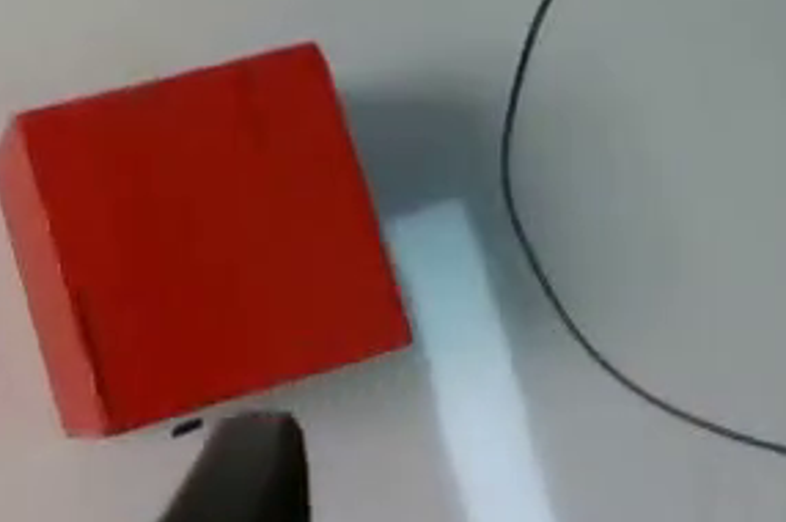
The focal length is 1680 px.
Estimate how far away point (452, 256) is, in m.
0.316
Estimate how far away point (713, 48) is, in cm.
34.3
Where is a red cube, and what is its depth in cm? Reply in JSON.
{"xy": [199, 248], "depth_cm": 24.8}
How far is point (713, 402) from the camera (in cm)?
32.4
